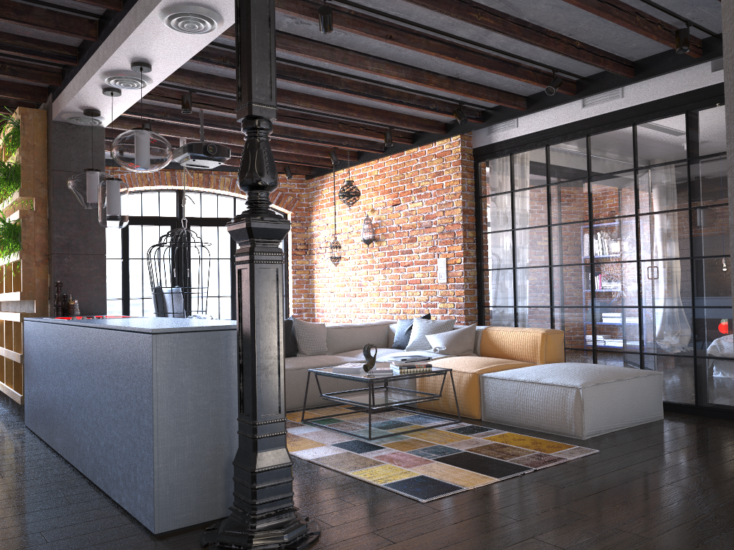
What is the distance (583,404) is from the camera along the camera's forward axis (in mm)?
4079

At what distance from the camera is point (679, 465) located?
3449 millimetres

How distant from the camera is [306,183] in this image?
8822 mm

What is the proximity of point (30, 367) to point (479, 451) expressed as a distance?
10.9ft

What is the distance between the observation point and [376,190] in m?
7.58

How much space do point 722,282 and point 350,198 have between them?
399cm

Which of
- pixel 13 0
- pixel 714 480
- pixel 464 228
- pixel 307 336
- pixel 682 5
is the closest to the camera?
pixel 714 480

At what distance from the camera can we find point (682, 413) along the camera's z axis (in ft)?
16.0

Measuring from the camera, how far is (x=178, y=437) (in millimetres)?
2626

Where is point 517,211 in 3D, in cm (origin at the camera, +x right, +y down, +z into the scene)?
(145, -65, 615)

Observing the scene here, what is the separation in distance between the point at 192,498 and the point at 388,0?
2.97 metres

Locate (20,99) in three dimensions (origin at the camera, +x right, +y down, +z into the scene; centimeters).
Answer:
(-281, -146, 515)

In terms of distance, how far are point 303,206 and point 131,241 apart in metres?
38.1

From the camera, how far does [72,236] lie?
5.16m

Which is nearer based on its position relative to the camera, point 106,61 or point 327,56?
point 106,61

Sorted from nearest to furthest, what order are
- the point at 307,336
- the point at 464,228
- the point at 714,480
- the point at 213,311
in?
the point at 714,480, the point at 307,336, the point at 464,228, the point at 213,311

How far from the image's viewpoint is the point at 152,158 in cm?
381

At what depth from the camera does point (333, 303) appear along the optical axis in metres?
8.31

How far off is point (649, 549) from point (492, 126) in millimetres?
4749

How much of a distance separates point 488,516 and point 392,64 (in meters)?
3.37

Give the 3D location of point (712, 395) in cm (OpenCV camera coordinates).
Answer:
(256, 86, 471)

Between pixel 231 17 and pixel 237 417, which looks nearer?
pixel 237 417

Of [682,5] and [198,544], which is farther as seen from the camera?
[682,5]
